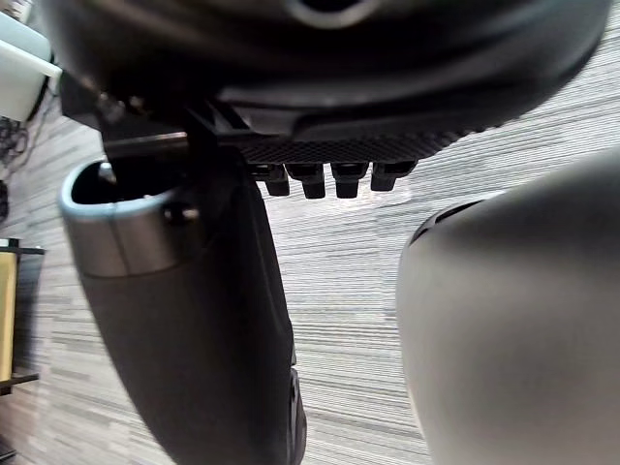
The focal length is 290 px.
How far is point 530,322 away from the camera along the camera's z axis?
16.7 centimetres

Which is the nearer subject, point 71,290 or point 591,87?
point 591,87

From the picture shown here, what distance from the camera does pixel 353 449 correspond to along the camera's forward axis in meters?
0.583

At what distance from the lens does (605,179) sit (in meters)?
0.181

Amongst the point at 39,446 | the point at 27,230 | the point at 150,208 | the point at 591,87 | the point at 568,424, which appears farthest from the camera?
the point at 27,230

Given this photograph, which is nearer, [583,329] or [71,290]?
[583,329]

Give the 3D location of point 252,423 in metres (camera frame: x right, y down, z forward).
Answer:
(-0.014, 0.039, 0.061)

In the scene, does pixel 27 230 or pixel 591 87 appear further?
pixel 27 230

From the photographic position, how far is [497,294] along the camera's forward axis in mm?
179

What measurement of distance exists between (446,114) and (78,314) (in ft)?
4.565

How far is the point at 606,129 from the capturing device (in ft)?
1.487

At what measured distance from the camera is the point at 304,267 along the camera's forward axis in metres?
0.674

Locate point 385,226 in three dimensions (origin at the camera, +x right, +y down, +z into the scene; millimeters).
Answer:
(141, -22, 601)

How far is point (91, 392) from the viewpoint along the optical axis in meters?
0.979

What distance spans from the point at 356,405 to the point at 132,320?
64.1 cm

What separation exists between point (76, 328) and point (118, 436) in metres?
0.424

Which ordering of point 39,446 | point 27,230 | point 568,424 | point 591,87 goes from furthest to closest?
point 27,230, point 39,446, point 591,87, point 568,424

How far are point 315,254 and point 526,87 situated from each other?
617 mm

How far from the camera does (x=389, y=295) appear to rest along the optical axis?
0.582 meters

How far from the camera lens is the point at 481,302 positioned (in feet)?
0.601

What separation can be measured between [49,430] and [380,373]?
134.6 cm

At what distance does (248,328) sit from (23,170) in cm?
209.4

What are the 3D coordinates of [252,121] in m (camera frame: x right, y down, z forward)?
(-0.012, -0.021, 0.053)
